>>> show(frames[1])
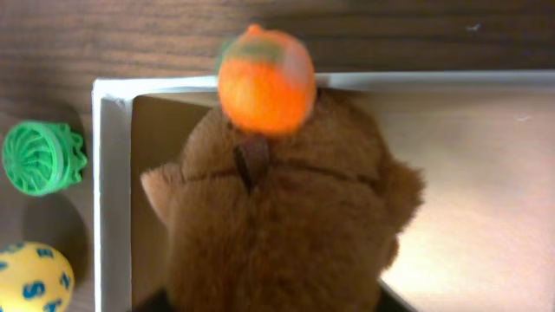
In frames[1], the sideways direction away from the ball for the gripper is right.
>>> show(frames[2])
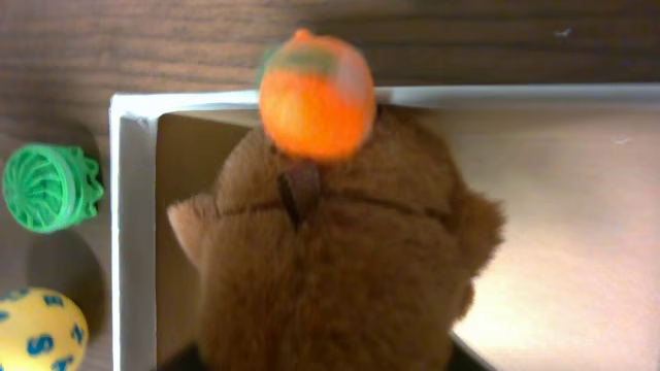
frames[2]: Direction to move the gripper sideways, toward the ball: left.
